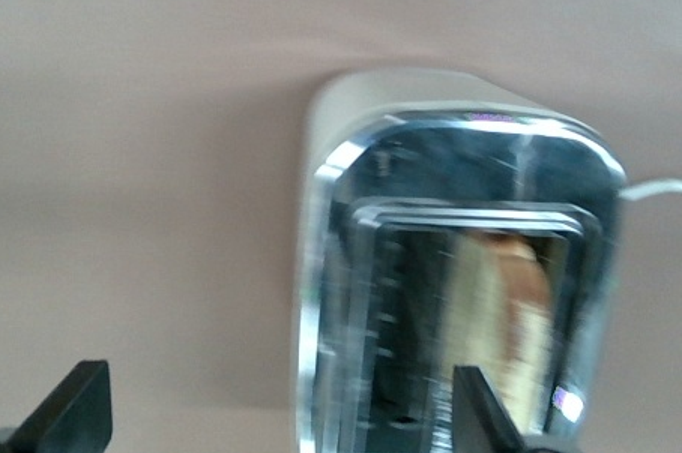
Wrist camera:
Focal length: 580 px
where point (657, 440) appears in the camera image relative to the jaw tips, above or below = Below.
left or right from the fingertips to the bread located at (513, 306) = Right.
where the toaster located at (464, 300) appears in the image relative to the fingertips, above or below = Above.
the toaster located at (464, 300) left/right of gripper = Right.
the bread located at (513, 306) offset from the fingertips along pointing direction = 10.3 cm.
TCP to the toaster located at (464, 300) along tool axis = 11.5 cm.
